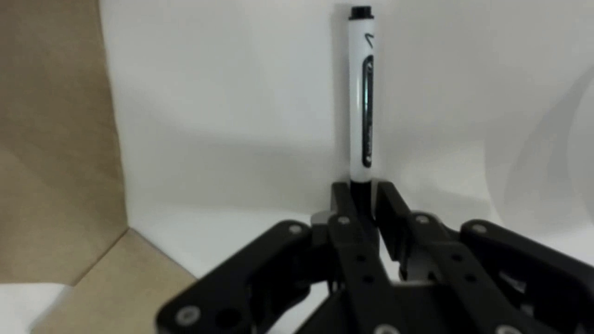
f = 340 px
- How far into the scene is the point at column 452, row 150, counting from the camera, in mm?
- 159 mm
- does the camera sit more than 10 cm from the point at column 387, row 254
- yep
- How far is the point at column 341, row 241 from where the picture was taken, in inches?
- 4.3 in
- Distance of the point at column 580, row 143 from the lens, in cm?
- 15.2 cm
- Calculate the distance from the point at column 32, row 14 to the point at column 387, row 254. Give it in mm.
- 195 mm
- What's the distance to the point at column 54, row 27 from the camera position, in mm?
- 143 mm
